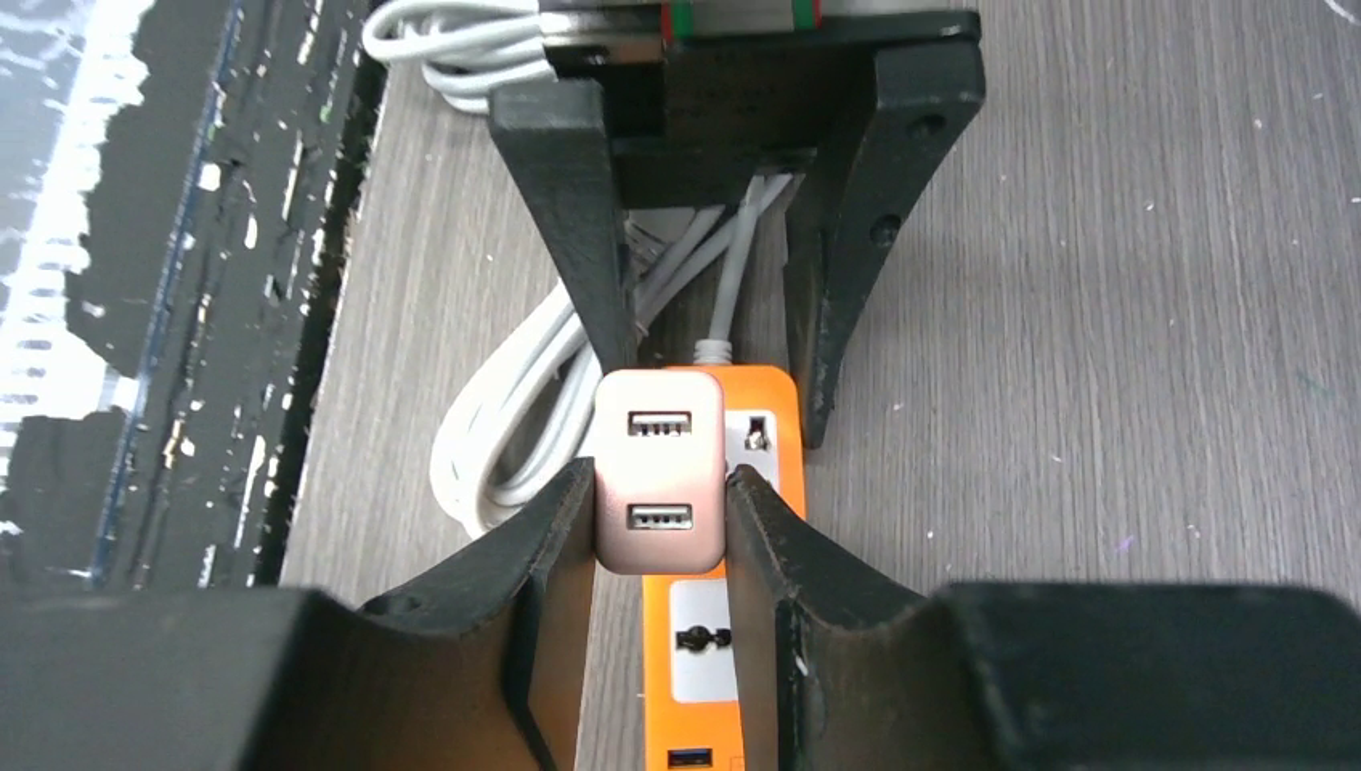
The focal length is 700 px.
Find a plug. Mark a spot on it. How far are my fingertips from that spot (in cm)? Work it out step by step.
Where the fingertips would meet: at (658, 478), depth ≈ 14.9 cm
Plug: at (658, 405), depth ≈ 13.5 cm
Forward = object depth - fingertip depth = 13.5 - 14.9 = -1.4 cm
Right of the fingertips ≈ 0.0 cm
Down from the fingertips ≈ -1.6 cm
Distance = √(forward² + right² + down²) = √((-1.4)² + 0.0² + (-1.6)²) = 2.1 cm
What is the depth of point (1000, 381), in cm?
24.3
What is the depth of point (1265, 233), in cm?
24.7
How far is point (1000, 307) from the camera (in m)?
0.249
